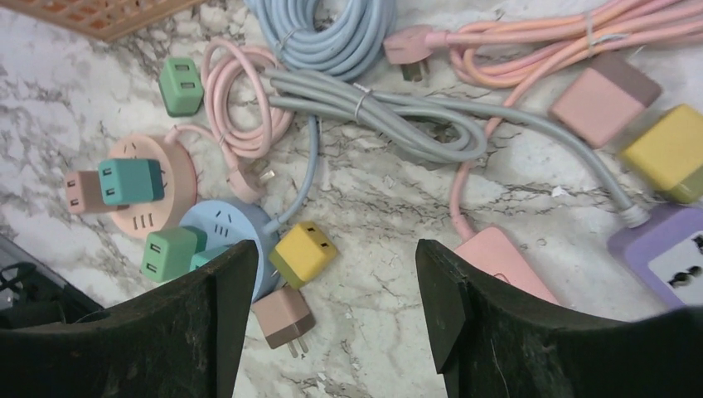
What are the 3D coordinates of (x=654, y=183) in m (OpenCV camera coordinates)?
(0.180, -0.011, 0.212)

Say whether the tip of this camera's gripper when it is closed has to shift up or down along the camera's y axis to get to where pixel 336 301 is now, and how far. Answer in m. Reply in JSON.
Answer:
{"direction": "down", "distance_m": 0.071}

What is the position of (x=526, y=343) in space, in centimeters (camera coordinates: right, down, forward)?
(2.9, 2.4, 5.9)

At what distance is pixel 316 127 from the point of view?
312mm

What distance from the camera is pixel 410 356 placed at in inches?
11.71

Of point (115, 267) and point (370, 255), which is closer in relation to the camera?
point (370, 255)

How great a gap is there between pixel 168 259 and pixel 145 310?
9.85 inches

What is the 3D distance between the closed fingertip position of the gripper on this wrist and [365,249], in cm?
16.0

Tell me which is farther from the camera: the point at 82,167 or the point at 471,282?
the point at 82,167

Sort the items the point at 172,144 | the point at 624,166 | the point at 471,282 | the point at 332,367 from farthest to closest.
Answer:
the point at 172,144, the point at 332,367, the point at 624,166, the point at 471,282

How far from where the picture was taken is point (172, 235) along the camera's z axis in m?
0.305

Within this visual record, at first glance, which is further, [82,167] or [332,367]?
[82,167]

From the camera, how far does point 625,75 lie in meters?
0.209

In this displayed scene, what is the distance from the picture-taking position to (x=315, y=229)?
0.316 metres

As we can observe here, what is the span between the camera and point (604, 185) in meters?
0.234

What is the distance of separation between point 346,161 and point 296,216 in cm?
7.1

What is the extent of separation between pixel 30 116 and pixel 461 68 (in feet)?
1.840

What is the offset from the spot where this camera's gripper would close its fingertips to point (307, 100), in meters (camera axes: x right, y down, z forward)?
(-0.027, -0.092, 0.114)

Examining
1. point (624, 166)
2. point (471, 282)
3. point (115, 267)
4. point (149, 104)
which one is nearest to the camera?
point (471, 282)

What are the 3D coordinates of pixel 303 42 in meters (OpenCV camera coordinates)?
(-0.039, -0.122, 0.274)

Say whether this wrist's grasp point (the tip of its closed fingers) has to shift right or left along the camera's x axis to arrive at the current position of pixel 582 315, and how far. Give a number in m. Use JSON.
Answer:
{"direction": "right", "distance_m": 0.054}

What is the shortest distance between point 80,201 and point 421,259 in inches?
13.36

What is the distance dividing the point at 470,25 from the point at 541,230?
0.152 meters

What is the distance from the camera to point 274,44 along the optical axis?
28.5 centimetres

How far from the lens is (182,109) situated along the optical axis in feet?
1.131

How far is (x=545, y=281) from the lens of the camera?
25.5 cm

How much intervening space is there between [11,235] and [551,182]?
0.694 metres
